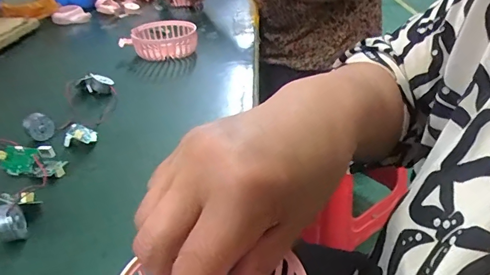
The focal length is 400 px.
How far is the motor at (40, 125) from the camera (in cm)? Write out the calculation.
Endpoints: (22, 125), (55, 125)
Physical size ≈ 3.0 cm
Size in pixels = 55 − 22 = 33 px
Depth = focal length × physical size / size in pixels = 400 × 3.0 / 33 = 36.4 cm
